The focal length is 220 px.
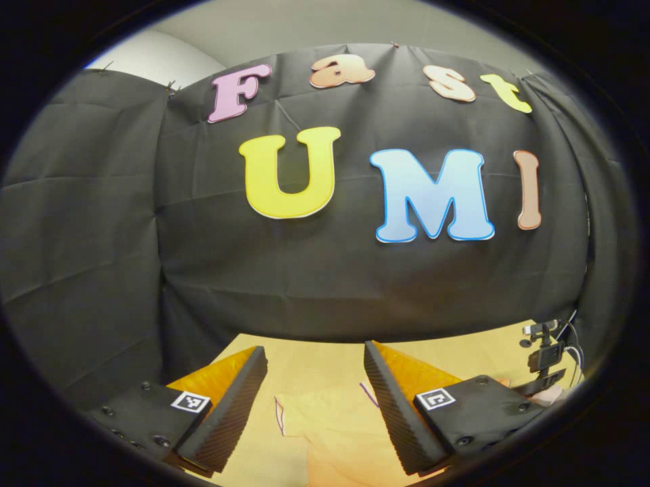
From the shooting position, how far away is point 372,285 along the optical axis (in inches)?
26.12

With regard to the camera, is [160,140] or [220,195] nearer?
[220,195]

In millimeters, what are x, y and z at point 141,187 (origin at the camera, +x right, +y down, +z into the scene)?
(-959, -344, 798)

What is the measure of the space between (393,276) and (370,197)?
0.296m

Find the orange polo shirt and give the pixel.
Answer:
(335, 423)

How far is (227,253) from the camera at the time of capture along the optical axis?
2.492 feet

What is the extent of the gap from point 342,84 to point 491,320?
4.198ft

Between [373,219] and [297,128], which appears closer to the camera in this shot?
[373,219]

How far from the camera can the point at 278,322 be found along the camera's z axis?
0.722m

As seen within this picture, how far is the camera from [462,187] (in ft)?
1.980

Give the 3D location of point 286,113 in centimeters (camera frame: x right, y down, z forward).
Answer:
(-15.8, -64.5, 77.9)

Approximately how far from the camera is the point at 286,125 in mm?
781

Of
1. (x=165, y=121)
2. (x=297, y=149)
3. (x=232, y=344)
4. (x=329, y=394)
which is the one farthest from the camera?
(x=165, y=121)

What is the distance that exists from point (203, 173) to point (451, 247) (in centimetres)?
103.9

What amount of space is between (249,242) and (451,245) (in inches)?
27.14

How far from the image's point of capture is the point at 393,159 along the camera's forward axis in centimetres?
65.5

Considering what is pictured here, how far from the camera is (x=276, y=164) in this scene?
764mm

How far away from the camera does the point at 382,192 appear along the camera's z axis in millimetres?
664

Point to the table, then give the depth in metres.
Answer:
(315, 361), 0.581 metres
